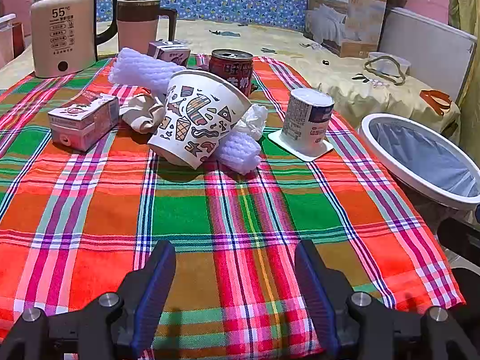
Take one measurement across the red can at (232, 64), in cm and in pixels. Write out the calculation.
Physical size ≈ 5.3 cm
Endpoints: (211, 51), (252, 77)
Size in pixels = √((252 − 211)² + (77 − 51)²) = 49 px
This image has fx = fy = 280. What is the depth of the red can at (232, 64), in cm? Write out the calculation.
Distance = focal length × physical size / size in pixels = 280 × 5.3 / 49 = 30.3 cm
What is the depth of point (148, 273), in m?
0.092
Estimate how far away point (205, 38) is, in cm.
112.7
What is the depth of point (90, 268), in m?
0.153
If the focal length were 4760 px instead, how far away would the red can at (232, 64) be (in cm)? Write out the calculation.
Distance = focal length × physical size / size in pixels = 4760 × 5.3 / 49 = 514.9 cm
